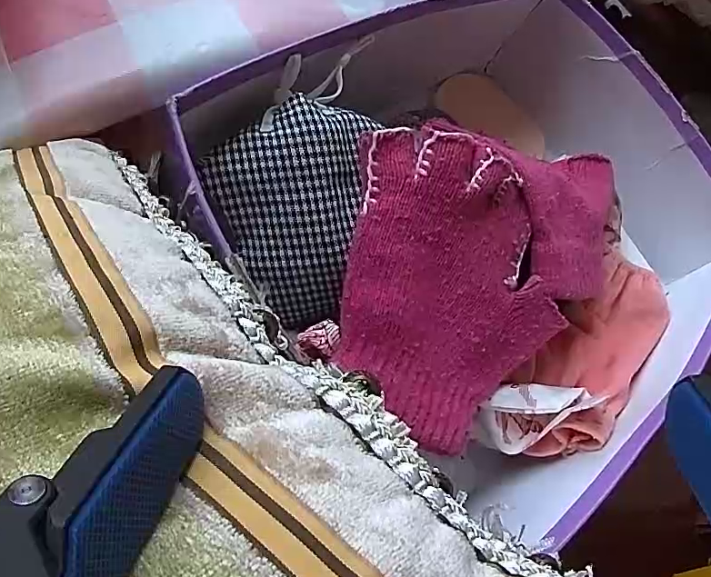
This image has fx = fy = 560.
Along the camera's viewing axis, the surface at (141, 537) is 3.3 inches out.
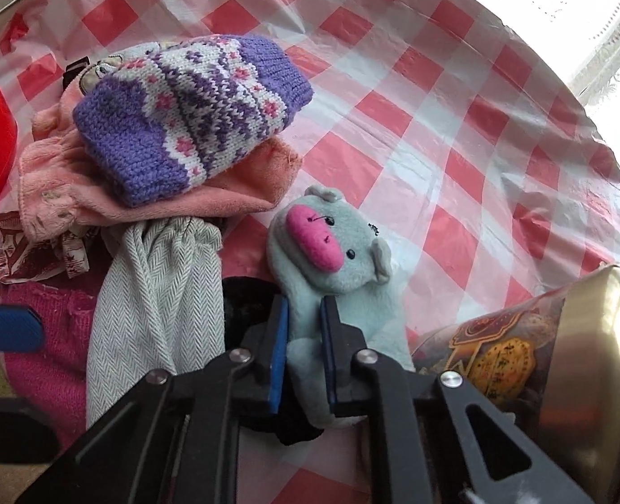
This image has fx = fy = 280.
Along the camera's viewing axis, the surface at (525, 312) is 3.6 inches out.
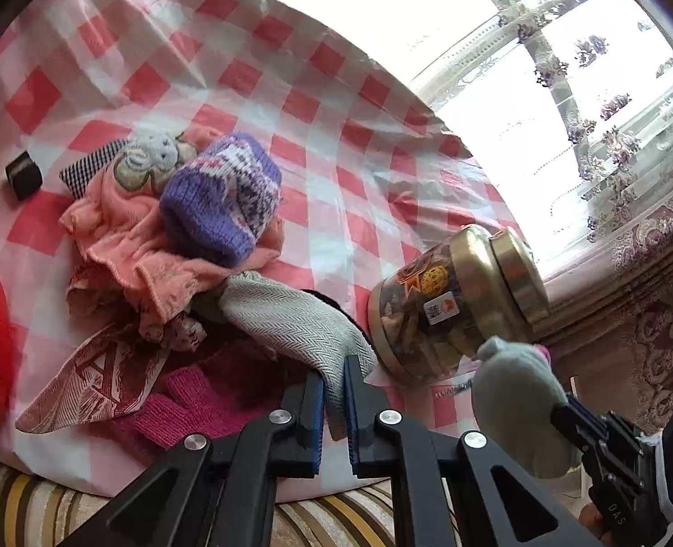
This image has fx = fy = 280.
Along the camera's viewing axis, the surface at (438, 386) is 12.5 inches out.
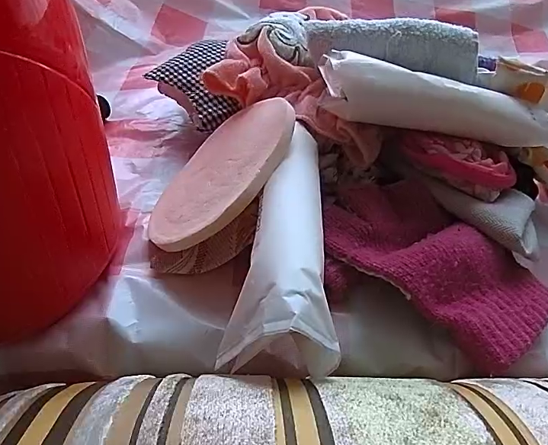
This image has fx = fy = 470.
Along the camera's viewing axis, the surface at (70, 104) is 6.7 inches out.
